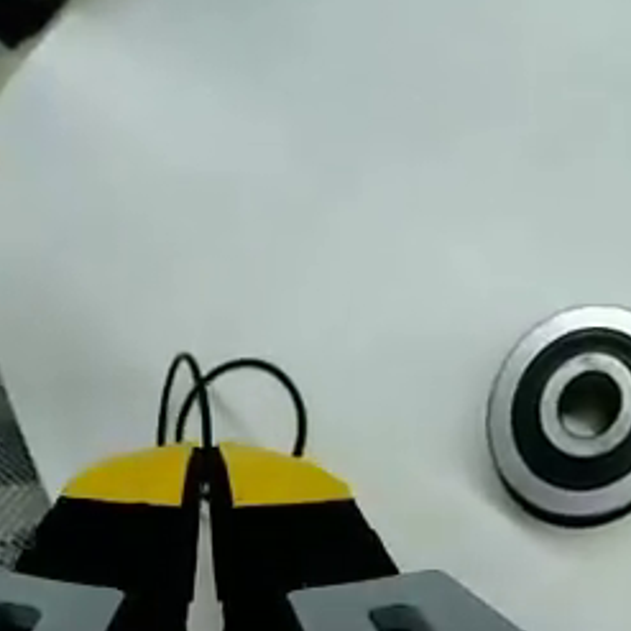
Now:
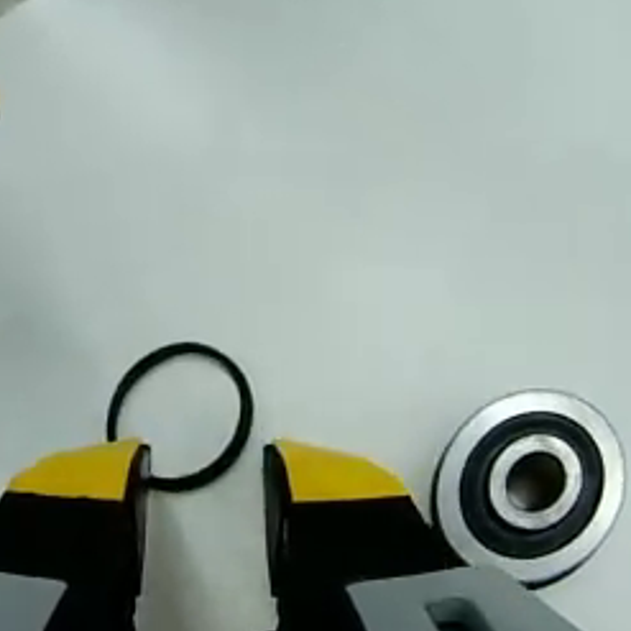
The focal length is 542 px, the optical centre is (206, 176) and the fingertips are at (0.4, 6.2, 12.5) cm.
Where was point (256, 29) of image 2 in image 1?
[235, 28]
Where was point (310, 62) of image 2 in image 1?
[291, 45]
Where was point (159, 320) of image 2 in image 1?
[203, 336]
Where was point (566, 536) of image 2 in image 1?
out of view
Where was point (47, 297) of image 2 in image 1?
[97, 340]
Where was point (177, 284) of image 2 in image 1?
[212, 299]
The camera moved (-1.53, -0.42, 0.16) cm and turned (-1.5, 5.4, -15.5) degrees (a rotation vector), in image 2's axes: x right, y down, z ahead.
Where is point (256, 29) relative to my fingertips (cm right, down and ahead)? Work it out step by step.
Match in image 1: (235, 28)
Lens distortion: small
Without the rotation = (235, 28) rotated by (1.5, -5.4, 15.5) degrees = (225, 20)
Parallax in x = 225 - 256 = -31 px
Pixels from centre = 225 - 206 = 19 px
Depth = (focal length * move right - pixels from centre * move ahead) / parallax = (542 * (-1.53) - 19 * 0.16) / (-31) = (-829.26 - 3.04) / (-31) = -832.3 / (-31) = 26.8 cm
Right of the camera ≈ 2.6 cm
Down from the camera ≈ -7.5 cm
From the fingertips = (right, down, depth) - fingertips = (2.6, -7.5, 26.8) - (0.4, 6.2, 12.5) = (2.2, -13.7, 14.3) cm
Between the fingers? no
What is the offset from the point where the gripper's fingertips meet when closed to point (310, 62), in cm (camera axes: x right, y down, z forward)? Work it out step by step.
Match in image 1: (291, 45)
Lens distortion: small
Without the rotation = (291, 45) rotated by (1.5, -5.4, 15.5) degrees = (274, 52)
Parallax in x = 274 - 310 = -36 px
Pixels from centre = 274 - 206 = 68 px
Depth = (focal length * move right - pixels from centre * move ahead) / parallax = (542 * (-1.53) - 68 * 0.16) / (-36) = (-829.26 - 10.88) / (-36) = -840.14 / (-36) = 23.3 cm
Right of the camera ≈ 4.6 cm
Down from the camera ≈ -5.1 cm
From the fingertips = (right, down, depth) - fingertips = (4.6, -5.1, 23.3) - (0.4, 6.2, 12.5) = (4.2, -11.3, 10.8) cm
Between the fingers? no
